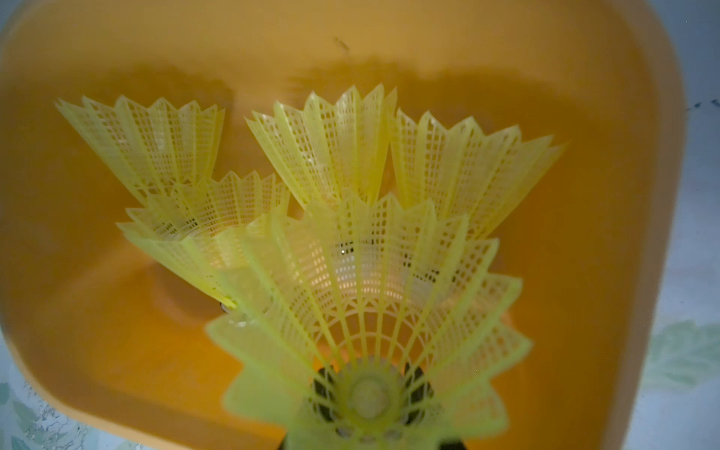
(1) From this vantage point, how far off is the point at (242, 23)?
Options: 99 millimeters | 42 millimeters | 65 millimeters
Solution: 99 millimeters
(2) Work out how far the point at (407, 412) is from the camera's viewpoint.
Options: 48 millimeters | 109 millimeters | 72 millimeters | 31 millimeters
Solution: 72 millimeters
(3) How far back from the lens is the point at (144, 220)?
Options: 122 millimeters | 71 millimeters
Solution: 122 millimeters
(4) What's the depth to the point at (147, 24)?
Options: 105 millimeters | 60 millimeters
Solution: 105 millimeters
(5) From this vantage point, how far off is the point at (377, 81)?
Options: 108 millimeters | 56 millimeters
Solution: 108 millimeters
